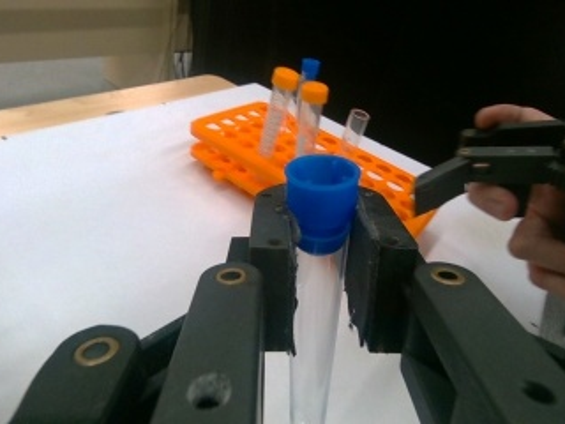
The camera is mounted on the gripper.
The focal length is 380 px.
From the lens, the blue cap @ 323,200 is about 4 inches away.
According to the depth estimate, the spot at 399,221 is 3 inches from the camera.
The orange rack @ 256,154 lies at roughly 14 inches from the camera.
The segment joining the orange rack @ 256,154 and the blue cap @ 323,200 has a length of 11 inches.
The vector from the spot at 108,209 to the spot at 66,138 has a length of 5 inches.
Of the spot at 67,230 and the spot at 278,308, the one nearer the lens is the spot at 278,308.
